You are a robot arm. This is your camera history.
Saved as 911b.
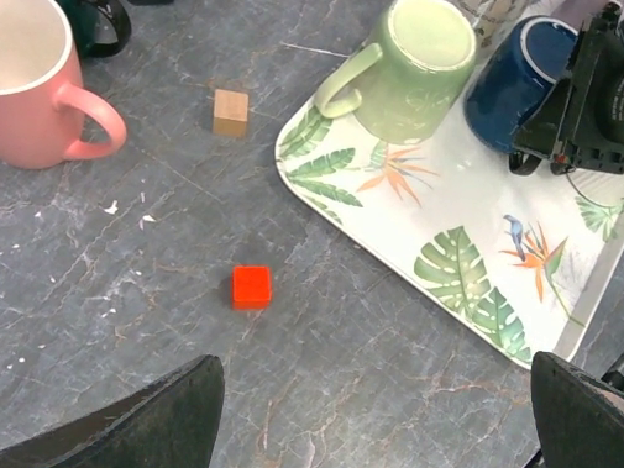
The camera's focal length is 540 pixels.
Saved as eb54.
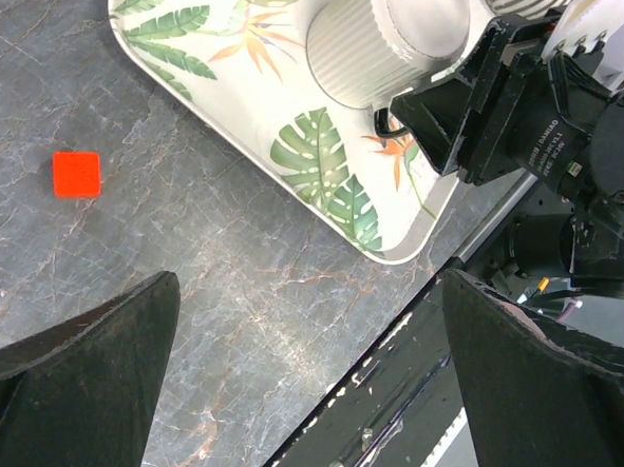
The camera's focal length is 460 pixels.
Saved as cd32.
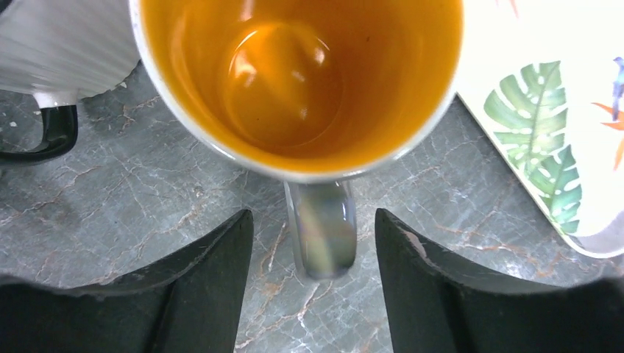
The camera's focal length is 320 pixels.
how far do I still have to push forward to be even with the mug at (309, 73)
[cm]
8.3 cm
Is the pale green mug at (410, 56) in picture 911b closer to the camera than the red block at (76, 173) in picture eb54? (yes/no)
no
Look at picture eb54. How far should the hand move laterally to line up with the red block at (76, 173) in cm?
13.8 cm to the left
